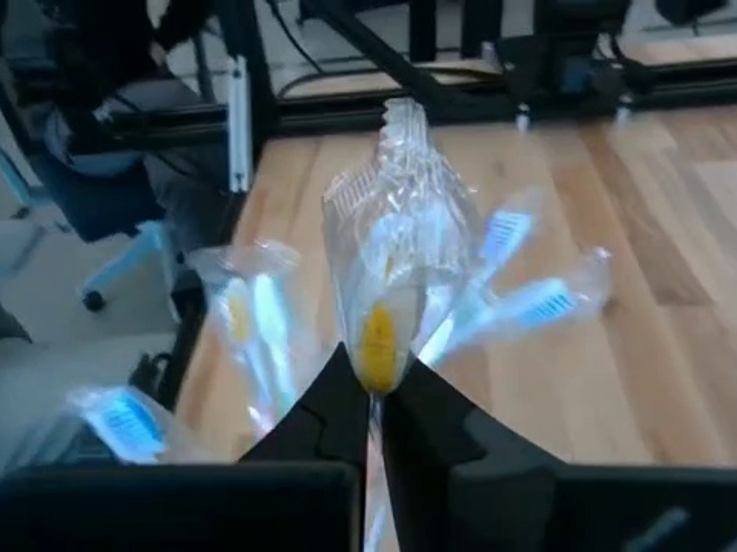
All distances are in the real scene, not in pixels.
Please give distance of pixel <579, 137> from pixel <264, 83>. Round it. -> 36 cm.
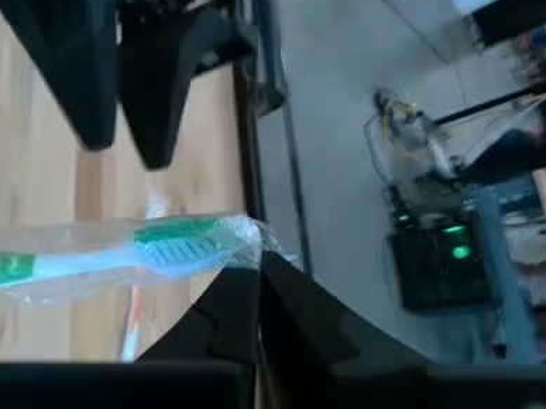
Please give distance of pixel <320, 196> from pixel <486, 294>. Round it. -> 107 cm.
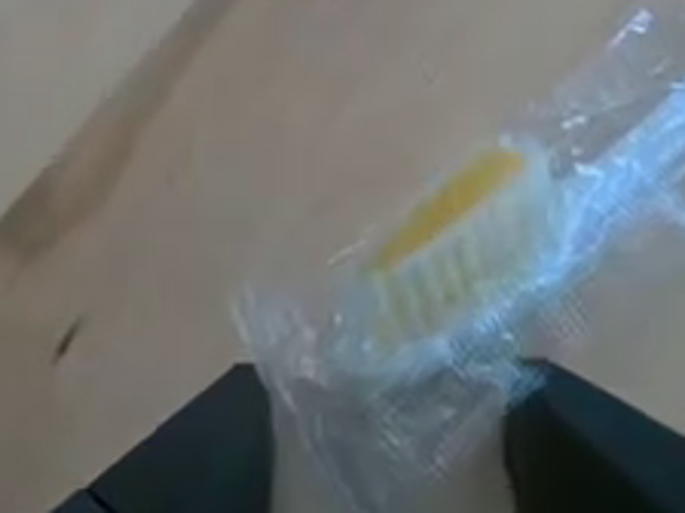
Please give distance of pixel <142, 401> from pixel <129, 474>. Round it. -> 3 cm.
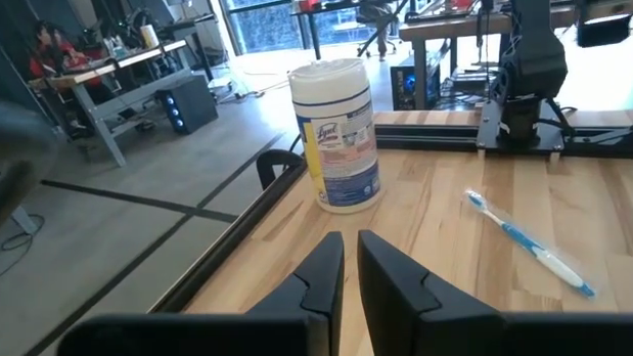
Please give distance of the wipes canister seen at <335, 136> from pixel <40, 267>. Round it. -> 244 cm.
